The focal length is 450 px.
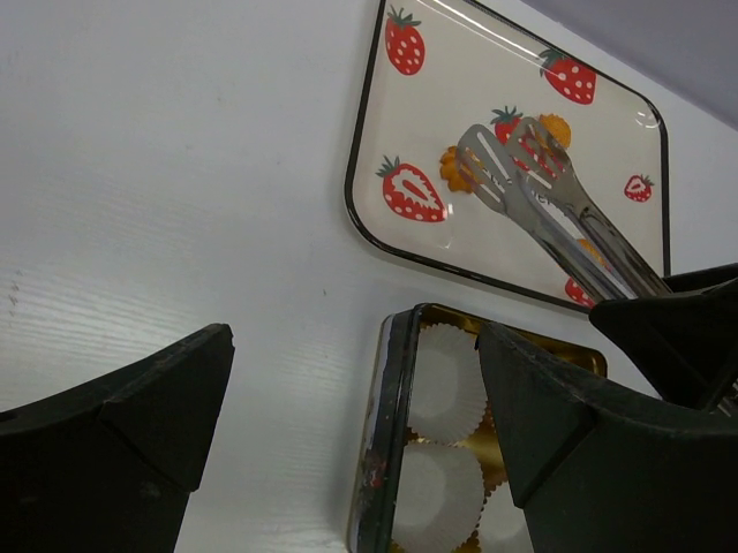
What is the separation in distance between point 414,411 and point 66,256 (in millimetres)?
243

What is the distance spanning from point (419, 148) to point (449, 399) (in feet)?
0.663

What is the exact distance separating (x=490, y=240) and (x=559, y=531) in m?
0.316

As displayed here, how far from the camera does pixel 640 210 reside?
47.2 cm

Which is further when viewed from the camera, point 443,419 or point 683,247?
point 683,247

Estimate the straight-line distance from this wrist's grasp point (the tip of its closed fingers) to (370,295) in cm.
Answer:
18.5

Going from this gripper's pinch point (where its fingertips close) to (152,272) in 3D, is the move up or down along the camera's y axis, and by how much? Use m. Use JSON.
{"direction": "up", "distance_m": 0.023}

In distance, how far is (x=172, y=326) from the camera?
10.92 inches

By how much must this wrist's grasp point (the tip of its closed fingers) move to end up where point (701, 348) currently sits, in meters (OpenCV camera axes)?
(0.162, 0.015, 0.062)

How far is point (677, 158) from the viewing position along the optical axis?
0.521 metres

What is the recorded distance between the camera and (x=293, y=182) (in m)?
0.326

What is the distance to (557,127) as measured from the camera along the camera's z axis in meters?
0.430

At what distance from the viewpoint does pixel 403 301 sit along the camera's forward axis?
34.4cm

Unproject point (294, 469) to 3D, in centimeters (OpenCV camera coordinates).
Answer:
(-5.0, 12.0, 29.0)

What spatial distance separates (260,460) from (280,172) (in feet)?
0.642

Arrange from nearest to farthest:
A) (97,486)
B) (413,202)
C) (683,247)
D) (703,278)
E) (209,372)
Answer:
(97,486), (209,372), (703,278), (413,202), (683,247)

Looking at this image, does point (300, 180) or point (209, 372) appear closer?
point (209, 372)

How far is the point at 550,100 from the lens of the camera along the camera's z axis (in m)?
0.446

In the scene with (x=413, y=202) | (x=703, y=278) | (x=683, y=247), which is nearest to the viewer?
(x=703, y=278)

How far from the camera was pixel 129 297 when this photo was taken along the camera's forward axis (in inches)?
10.65

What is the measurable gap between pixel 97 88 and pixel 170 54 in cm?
5.4

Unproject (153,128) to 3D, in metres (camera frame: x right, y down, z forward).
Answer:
(-0.144, -0.102, 0.294)

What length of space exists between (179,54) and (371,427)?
11.35 inches

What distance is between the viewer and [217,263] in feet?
0.968

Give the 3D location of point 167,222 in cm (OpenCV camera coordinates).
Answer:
(-13.1, -3.8, 28.7)

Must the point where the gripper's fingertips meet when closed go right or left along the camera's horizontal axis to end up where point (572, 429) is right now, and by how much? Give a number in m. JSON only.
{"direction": "right", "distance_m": 0.042}
